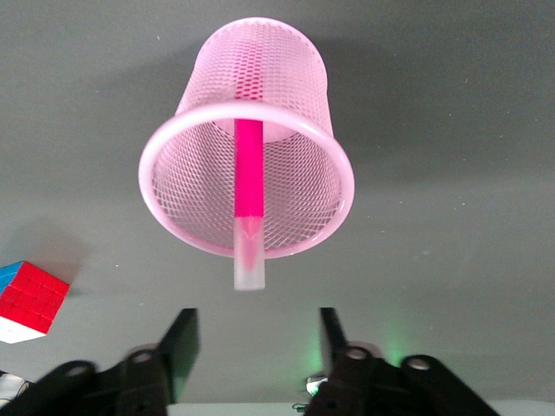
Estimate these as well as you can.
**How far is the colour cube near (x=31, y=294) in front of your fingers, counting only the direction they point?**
The colour cube near (x=31, y=294) is 18.5 cm ahead.

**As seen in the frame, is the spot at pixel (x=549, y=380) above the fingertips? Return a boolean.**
False.

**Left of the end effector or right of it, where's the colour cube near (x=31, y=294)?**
Looks like left.

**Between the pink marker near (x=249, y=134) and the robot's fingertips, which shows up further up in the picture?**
The pink marker near (x=249, y=134) is further up in the picture.

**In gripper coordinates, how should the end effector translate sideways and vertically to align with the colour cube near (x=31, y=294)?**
Move the gripper 25.3 cm left and 4.2 cm down.

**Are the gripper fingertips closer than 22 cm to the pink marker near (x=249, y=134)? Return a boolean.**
True

